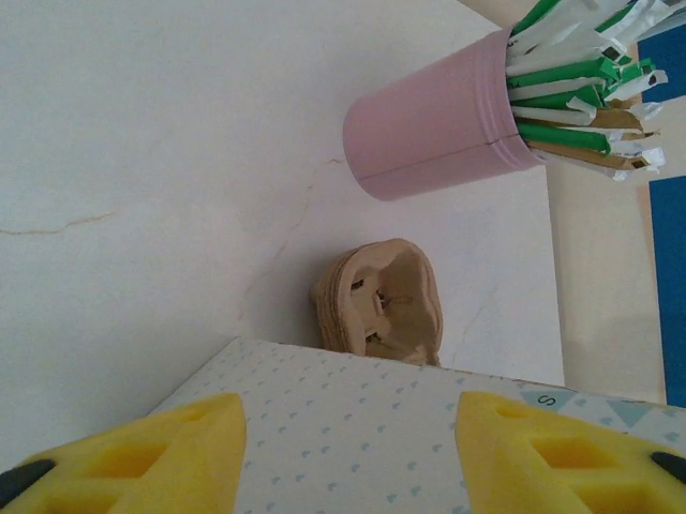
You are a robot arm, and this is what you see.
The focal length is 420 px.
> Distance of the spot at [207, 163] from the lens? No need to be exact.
Maybe 30cm.
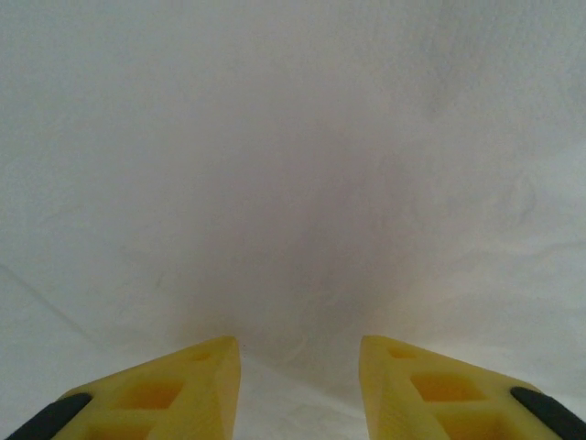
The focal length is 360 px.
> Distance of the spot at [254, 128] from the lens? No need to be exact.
Maybe 9cm.
